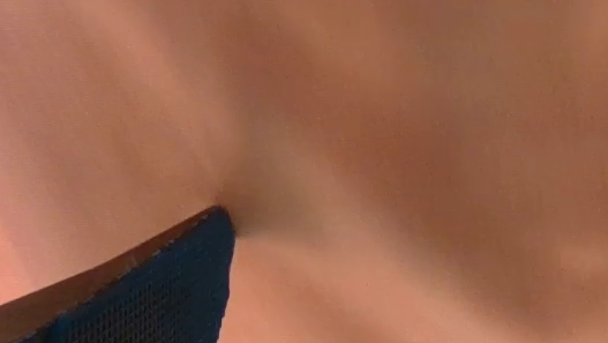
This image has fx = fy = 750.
What distance is the spot at pixel (x=518, y=216) from the camera at? No need to be exact. -> 0.15 metres
In this picture, how far from the camera is the spot at pixel (x=177, y=52)? No need to be exact. -> 0.14 metres
What is the true 3D distance from the spot at pixel (x=560, y=151) to the spot at pixel (x=456, y=139)? No need to be exact. -> 0.02 metres
Camera-to-spot at pixel (x=452, y=256) range? No need to be exact. -> 0.16 metres
